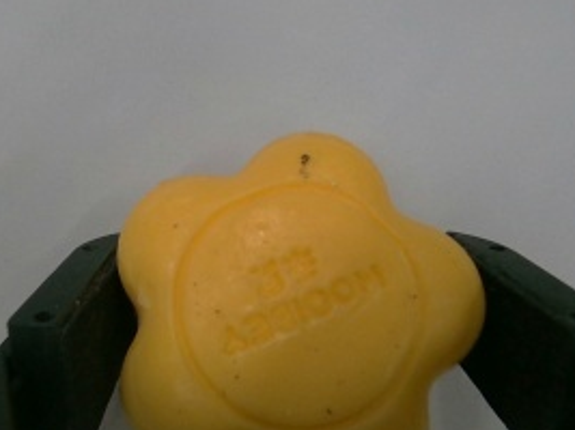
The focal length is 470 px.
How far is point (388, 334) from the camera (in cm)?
6.3
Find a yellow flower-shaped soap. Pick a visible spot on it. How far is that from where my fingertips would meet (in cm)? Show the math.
Where the fingertips would meet: pixel (276, 267), depth ≈ 11.4 cm
Yellow flower-shaped soap: pixel (309, 297), depth ≈ 6.3 cm
Ahead = object depth - fingertip depth = 6.3 - 11.4 = -5.1 cm
Right of the fingertips ≈ 0.0 cm
Down from the fingertips ≈ 0.1 cm
Distance = √(ahead² + right² + down²) = √((-5.1)² + 0.0² + 0.1²) = 5.1 cm
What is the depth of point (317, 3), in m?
0.132
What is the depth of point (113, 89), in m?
0.124
